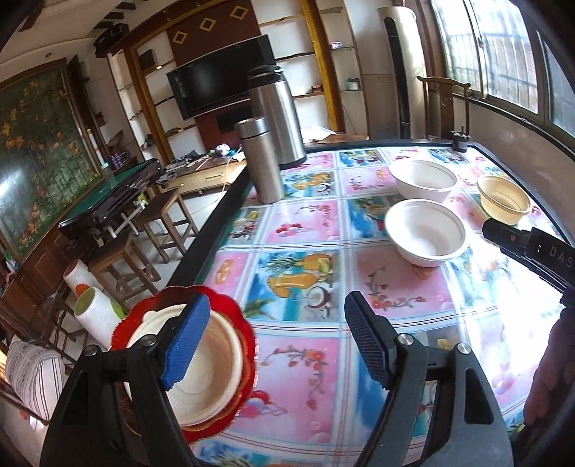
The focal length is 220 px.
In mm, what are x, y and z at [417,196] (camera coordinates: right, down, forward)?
(245, -68, 326)

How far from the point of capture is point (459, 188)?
363 mm

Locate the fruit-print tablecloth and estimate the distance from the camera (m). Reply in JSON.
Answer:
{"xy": [306, 280], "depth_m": 0.299}

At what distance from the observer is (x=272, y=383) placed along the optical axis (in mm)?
198

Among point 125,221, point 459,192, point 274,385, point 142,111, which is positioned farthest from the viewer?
point 142,111

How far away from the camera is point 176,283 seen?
0.354 m

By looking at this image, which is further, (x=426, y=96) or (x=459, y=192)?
(x=426, y=96)

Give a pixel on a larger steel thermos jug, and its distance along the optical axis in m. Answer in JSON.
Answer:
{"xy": [279, 119], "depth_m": 0.544}

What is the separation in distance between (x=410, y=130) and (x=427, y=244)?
6.522 ft

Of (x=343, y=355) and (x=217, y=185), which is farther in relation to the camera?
(x=217, y=185)

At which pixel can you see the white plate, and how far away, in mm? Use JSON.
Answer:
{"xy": [223, 363], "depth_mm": 214}

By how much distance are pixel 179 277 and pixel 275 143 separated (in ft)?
1.427

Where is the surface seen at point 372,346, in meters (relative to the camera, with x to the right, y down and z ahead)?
(0.038, 0.044, 0.074)

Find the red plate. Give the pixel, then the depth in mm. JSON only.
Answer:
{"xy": [245, 344], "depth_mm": 199}

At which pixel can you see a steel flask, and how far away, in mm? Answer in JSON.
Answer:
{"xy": [261, 158], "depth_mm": 423}

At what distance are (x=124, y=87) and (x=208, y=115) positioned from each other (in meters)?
1.368

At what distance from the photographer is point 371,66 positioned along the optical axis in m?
1.576

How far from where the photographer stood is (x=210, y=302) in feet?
0.839

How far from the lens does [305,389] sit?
0.184 meters

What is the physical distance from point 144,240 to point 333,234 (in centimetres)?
225.5

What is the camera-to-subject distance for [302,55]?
1.721 meters

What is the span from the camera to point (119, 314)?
3.613ft
